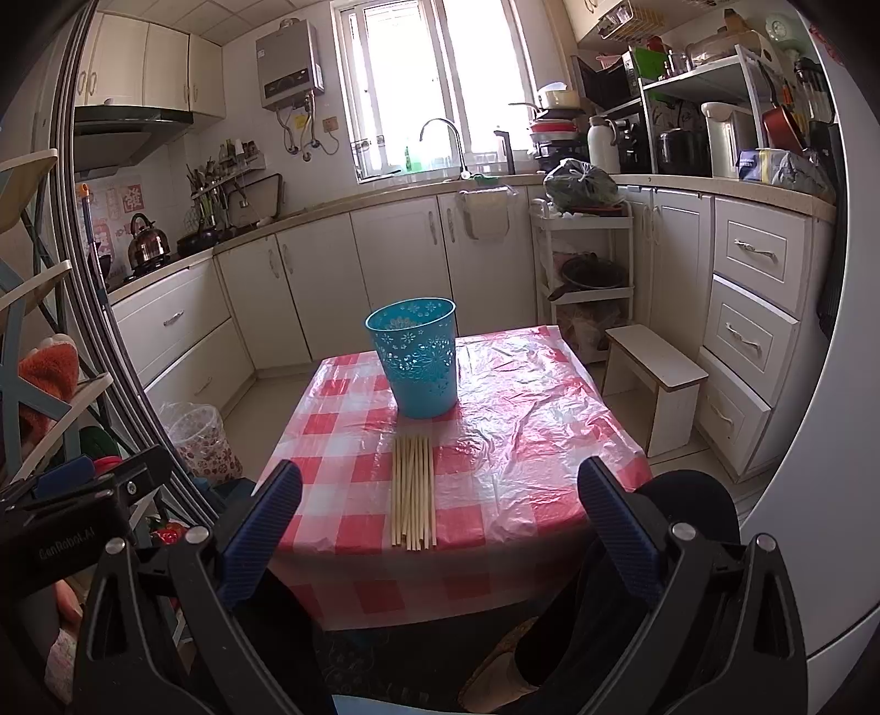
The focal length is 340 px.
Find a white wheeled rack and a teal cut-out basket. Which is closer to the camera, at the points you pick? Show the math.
White wheeled rack: pixel (548, 221), depth ≈ 103.2 cm
Teal cut-out basket: pixel (413, 334), depth ≈ 44.3 cm
Compare the depths: 44.3 < 103.2
Answer: teal cut-out basket
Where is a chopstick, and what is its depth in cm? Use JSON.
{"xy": [413, 512], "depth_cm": 35.9}
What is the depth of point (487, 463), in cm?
41.3
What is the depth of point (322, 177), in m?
1.64
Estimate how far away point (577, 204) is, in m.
1.00
